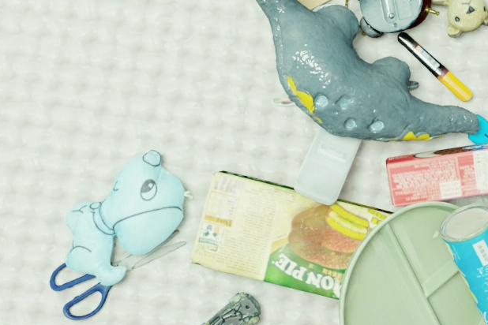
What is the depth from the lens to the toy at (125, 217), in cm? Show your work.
Edges: (69, 268), (176, 176)
Physical span parallel to the image plane ≈ 17.1 cm
Span in pixels = √((176 - 69)² + (268 - 176)²) = 141 px
Focal length ≈ 720 px
Depth = focal length · physical span / span in pixels = 720 · 17.1 / 141 = 87.3 cm
